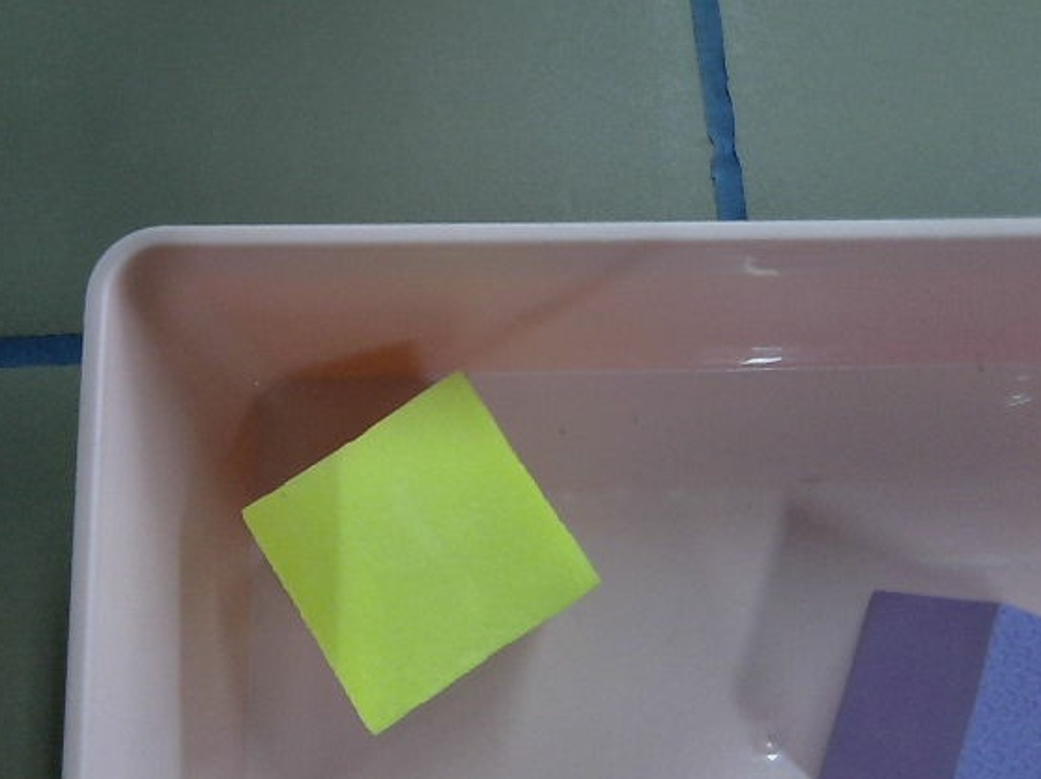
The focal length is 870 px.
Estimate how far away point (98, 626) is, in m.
0.17
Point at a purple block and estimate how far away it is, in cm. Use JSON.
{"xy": [946, 746], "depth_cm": 20.3}
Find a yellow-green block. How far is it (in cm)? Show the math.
Pixel: (419, 550)
Endpoints: (307, 623), (529, 475)
Apparent span = sqrt((529 - 307)**2 + (623 - 475)**2) = 267 px
Real span ~ 6.3 cm
Distance from the camera = focal length * real span / apparent span = 870 * 6.3 / 267 = 20.5 cm
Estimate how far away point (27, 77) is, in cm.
29.1
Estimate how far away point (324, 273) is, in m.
0.19
